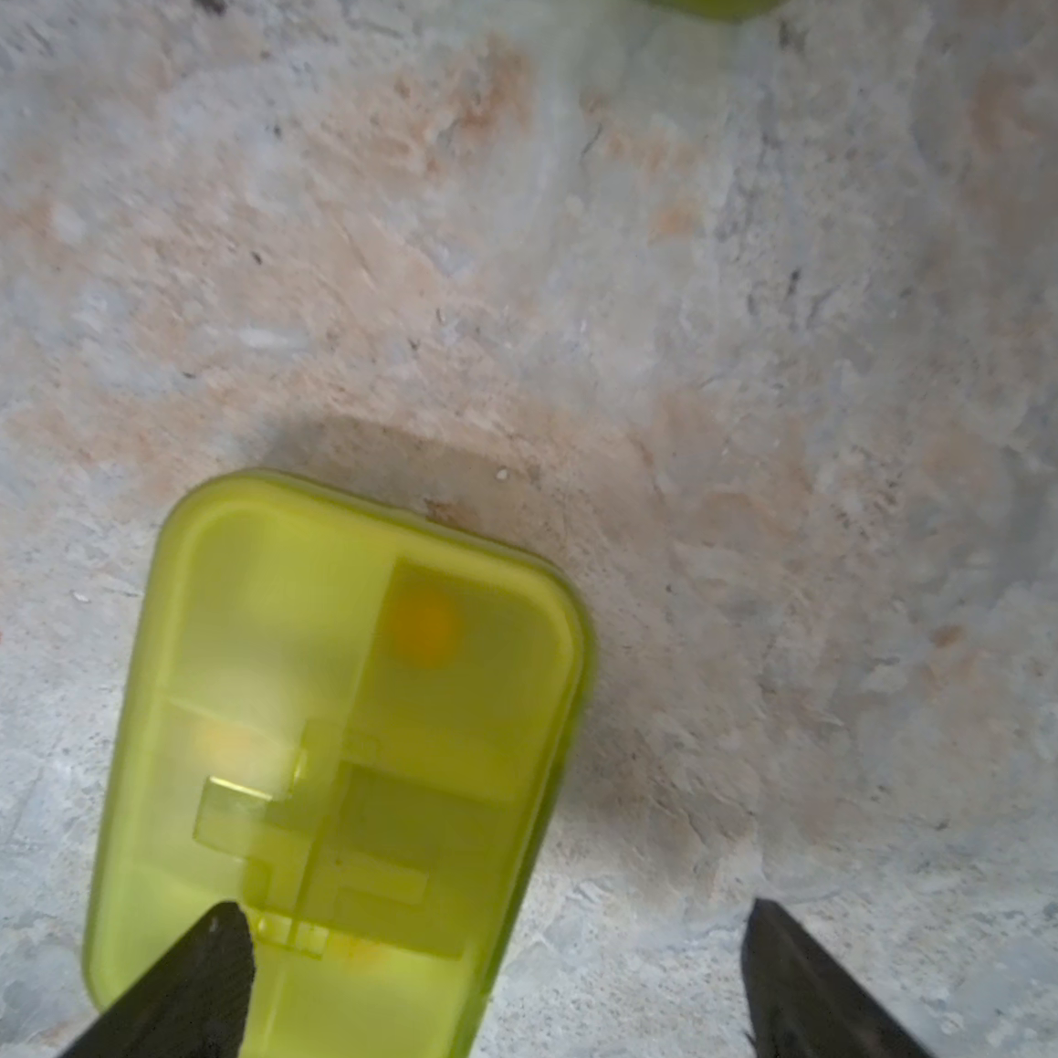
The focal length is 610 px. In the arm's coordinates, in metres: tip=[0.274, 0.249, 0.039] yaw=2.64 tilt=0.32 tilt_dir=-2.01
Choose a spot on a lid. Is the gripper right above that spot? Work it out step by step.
Lid: at (358, 668)
Going straight down, the gripper lands at: (491, 893)
Gap right in the picture ≈ -0.022 m
Gap up in the picture ≈ 0.036 m
Picture right, in the arm's axes = (cos(yaw), sin(yaw)) = (cos(2.64), sin(2.64)) = (-0.877, 0.481)
Picture up, in the arm's axes = (-sin(yaw), cos(yaw)) = (-0.481, -0.877)
Move = gap right × picture right + gap up × picture up = -0.022 × (-0.877, 0.481) + 0.036 × (-0.481, -0.877) = (0.002, -0.042) m
Goal = tip + move = (0.274, 0.249) + (0.002, -0.042) = (0.276, 0.207) m
Length of the move = √(0.002² + (-0.042)²) = 0.042 m
Lined up (within 0.02 m)? 0.042 ≥ 0.02, so no
